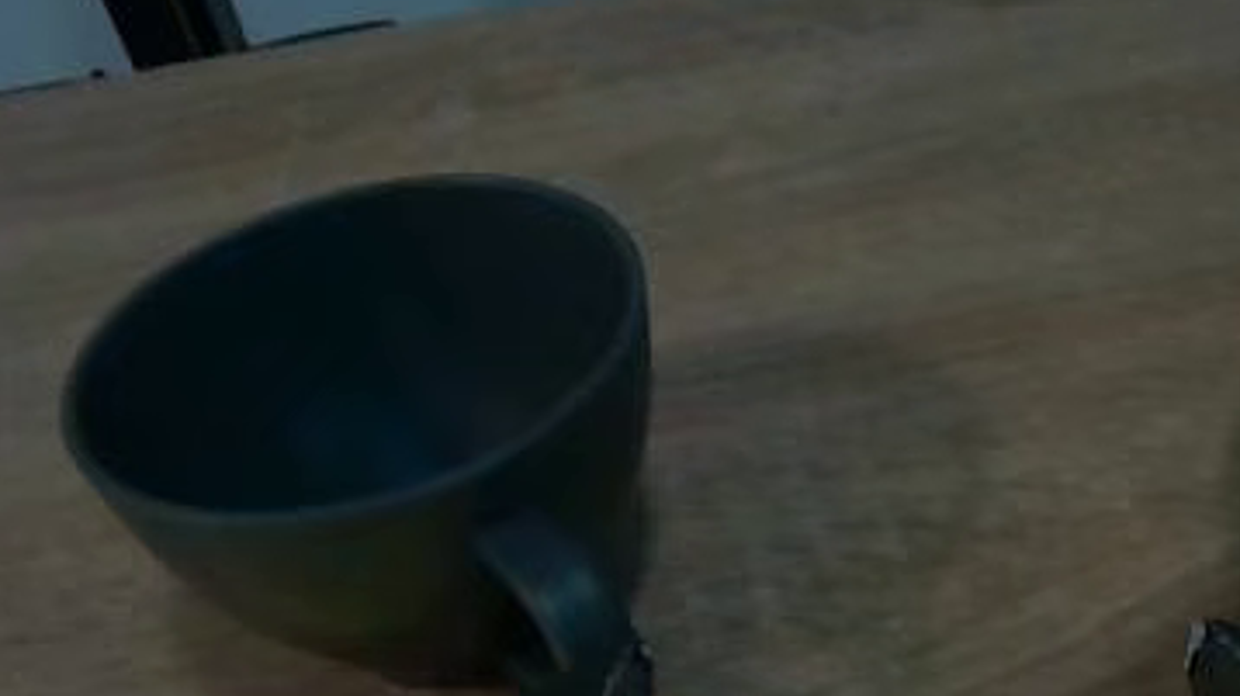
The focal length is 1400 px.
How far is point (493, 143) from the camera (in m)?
0.404
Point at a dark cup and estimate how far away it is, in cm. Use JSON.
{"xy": [368, 417], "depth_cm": 26.8}
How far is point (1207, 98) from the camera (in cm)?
38.3
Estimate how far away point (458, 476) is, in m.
0.197
